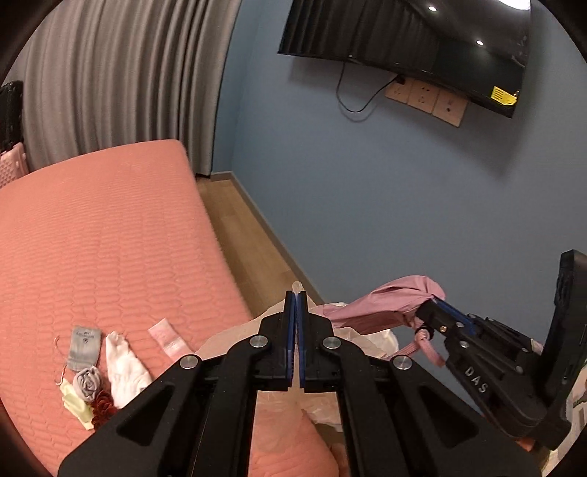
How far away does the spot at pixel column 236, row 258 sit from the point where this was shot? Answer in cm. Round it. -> I'd estimate 118 centimetres.
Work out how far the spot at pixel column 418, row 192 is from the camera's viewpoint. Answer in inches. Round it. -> About 22 inches from the camera.
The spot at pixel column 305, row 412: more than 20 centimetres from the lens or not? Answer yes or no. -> Yes.
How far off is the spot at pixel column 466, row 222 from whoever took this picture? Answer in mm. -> It's 451 millimetres away.
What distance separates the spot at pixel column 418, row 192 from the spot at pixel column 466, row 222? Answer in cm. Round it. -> About 17 centimetres, straight-line.
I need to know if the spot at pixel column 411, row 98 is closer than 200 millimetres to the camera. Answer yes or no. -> No.
